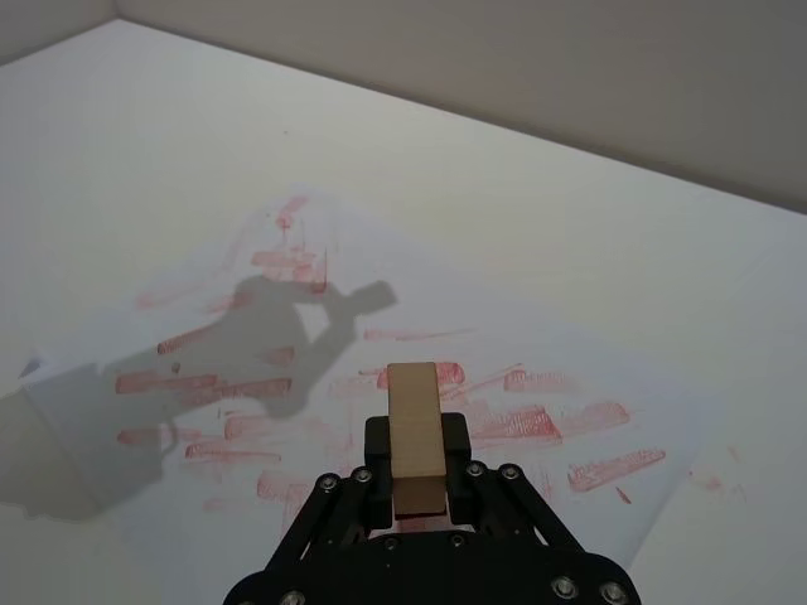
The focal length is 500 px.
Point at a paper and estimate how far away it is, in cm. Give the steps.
Position in the image: (199, 409)
Edges: (46, 415), (643, 362)
Apparent span = sqrt((643 - 46)^2 + (415 - 362)^2) = 599 px
True span ≈ 29.6 cm
Depth = focal length * true span / apparent span = 500 * 29.6 / 599 = 24.7 cm
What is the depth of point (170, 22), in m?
0.575
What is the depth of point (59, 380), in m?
0.265
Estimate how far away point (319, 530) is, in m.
0.130
